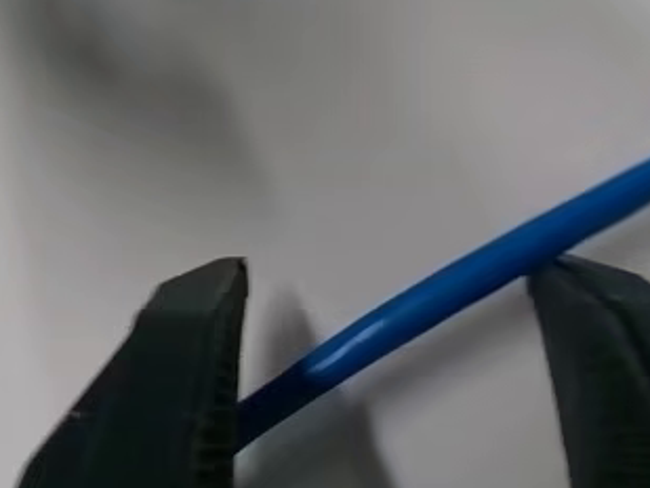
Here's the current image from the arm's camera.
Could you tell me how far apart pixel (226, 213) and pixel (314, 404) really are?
36 mm.
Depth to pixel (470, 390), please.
103 mm.
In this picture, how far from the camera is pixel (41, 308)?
131 mm.
